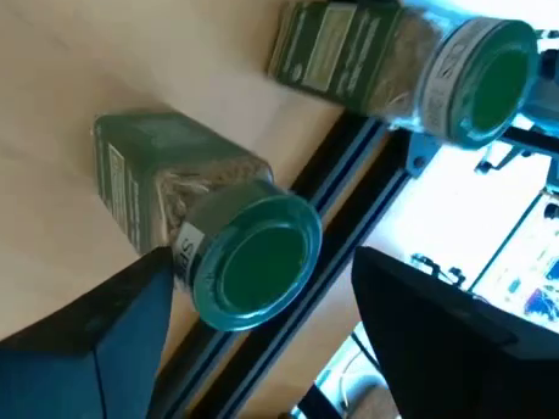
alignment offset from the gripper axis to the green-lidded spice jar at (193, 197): 21 mm left / 16 mm up.
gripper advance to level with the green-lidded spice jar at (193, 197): 13 mm.
